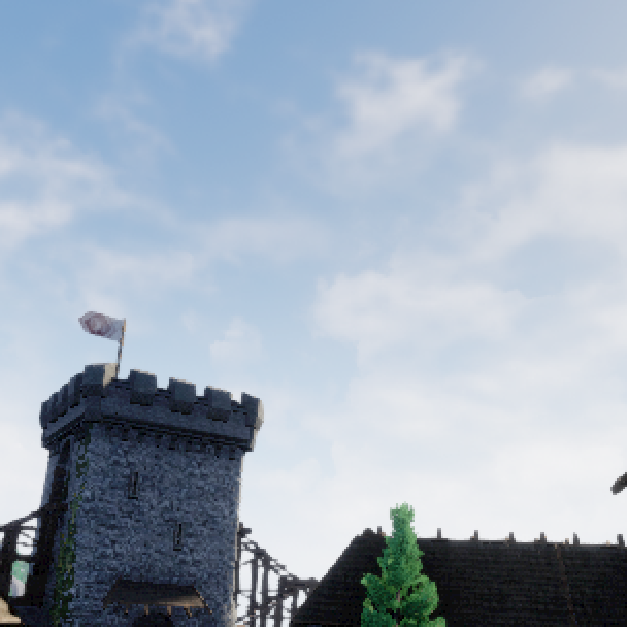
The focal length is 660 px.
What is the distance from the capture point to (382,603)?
20.5 meters

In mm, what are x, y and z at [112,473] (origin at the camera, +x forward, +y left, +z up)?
(36081, 11472, -9226)

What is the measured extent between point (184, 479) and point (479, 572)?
778 inches

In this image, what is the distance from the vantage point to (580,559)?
2431cm

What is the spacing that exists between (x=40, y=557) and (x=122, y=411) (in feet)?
30.7

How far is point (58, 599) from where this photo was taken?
109ft

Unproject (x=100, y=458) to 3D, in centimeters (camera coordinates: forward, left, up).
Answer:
(3596, 1214, -839)

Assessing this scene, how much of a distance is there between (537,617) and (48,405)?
32778mm

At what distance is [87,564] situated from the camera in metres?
33.8

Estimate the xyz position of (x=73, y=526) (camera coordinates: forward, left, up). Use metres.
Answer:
(34.51, 13.17, -11.80)

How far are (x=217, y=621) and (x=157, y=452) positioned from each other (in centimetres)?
1015

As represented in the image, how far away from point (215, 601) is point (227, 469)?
759 centimetres

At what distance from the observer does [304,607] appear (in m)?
23.8

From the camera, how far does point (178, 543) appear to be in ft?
121

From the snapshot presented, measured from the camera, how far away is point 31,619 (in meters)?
33.1

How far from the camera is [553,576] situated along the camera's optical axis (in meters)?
23.9

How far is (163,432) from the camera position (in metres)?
38.3

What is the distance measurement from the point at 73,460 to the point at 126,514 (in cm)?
502
